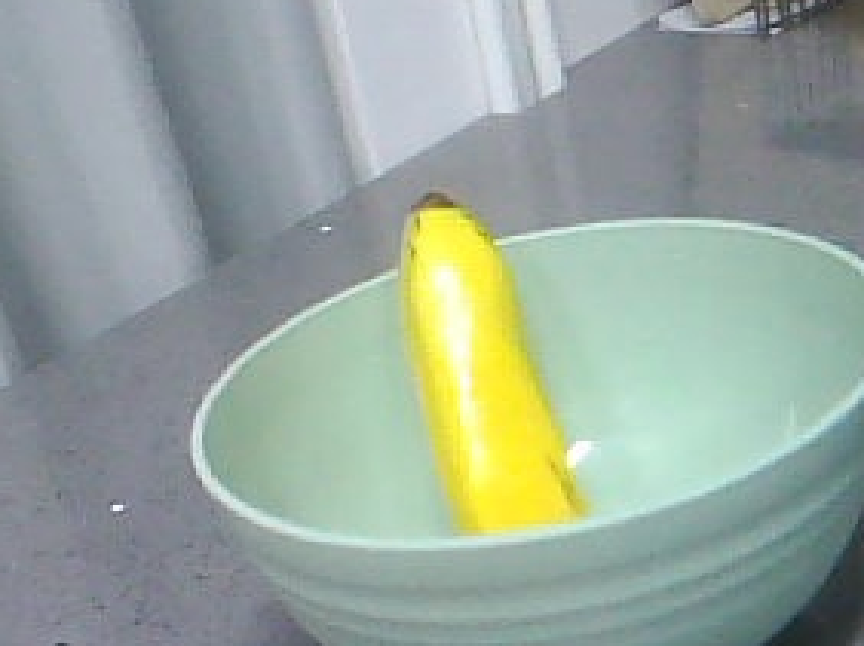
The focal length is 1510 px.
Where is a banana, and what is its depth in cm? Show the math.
Position in the image: (494, 433)
Edges: (417, 384), (524, 349)
Span in the image = sqrt((524 - 417)^2 + (384 - 349)^2) = 113 px
Physical span ≈ 3.5 cm
Distance = focal length * physical span / span in the image = 1510 * 3.5 / 113 = 46.8 cm
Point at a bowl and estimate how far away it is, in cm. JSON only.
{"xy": [712, 356], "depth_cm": 48.2}
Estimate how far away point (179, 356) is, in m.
0.719
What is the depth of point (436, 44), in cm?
93.4
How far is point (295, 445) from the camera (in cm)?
45.9
